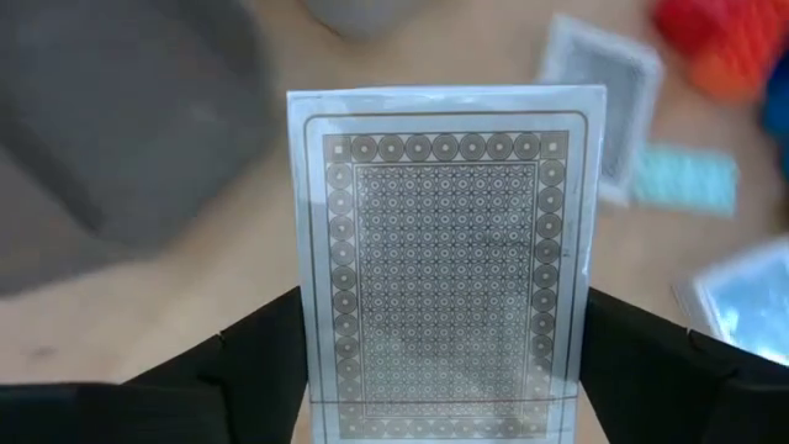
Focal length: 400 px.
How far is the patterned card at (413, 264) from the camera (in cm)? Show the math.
Physical size ≈ 6.1 cm
Edge pixels: (301, 264), (586, 264)
Size in the image = 586 - 301 = 285 px
Distance from the camera = focal length * physical size / size in the image = 400 * 6.1 / 285 = 8.6 cm
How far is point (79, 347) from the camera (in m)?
0.206
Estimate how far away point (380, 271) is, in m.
0.086
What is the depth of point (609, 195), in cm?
23.5
